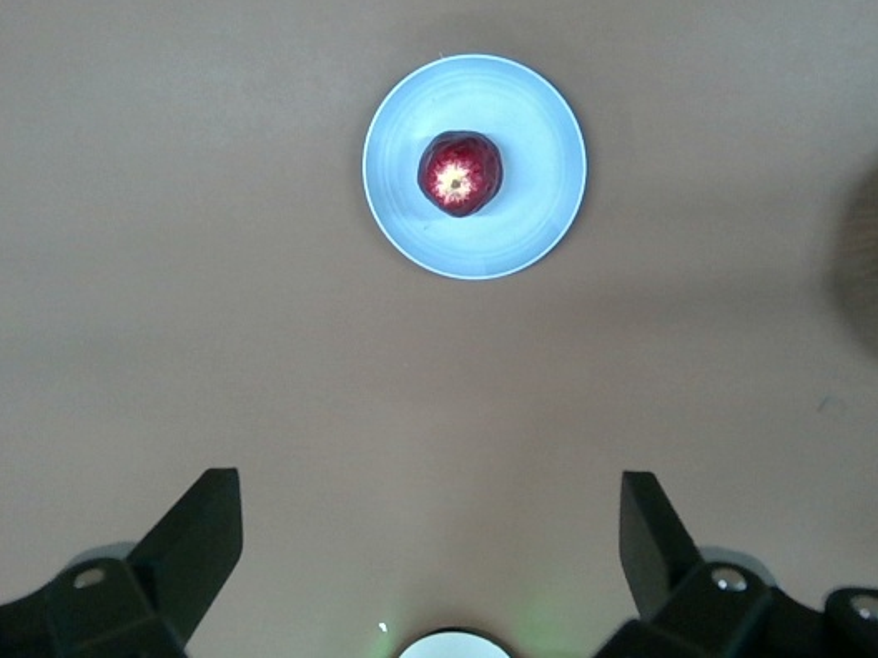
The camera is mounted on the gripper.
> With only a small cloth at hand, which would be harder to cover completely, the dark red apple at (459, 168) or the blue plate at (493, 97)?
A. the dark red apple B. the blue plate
B.
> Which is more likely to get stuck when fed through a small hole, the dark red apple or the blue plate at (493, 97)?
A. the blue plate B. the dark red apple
A.
